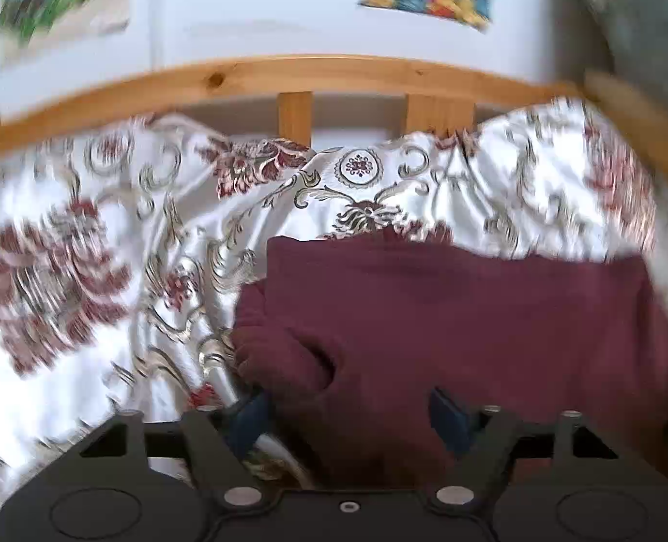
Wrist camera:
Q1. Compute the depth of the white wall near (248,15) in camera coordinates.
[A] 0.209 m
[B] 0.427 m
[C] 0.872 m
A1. B

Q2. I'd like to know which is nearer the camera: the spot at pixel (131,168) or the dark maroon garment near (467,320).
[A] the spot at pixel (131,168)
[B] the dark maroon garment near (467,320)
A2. B

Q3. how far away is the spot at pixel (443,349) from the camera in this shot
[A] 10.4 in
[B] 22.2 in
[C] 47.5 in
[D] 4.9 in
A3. A

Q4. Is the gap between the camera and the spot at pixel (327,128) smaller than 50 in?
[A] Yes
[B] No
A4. A

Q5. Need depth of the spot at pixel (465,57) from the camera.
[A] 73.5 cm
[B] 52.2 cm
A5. B

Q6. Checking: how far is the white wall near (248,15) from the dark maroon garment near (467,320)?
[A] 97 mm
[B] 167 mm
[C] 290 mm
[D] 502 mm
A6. D

